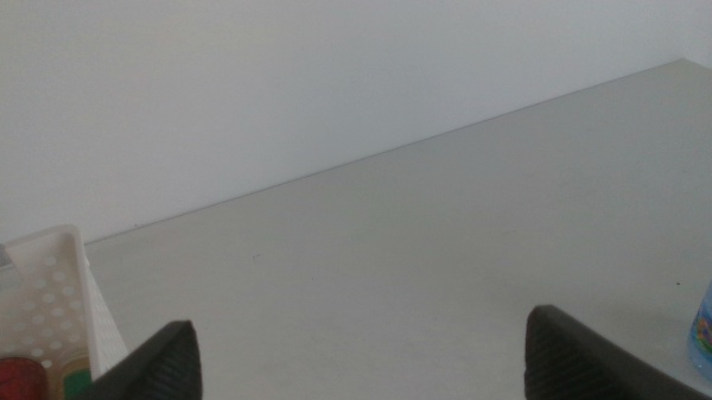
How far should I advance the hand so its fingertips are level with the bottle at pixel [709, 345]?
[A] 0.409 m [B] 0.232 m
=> [B]
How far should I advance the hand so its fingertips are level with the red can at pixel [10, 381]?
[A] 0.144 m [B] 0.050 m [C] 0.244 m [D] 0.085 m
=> [C]
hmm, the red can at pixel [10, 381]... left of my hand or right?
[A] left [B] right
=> [A]
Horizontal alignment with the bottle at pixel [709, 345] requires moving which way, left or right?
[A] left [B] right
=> [B]
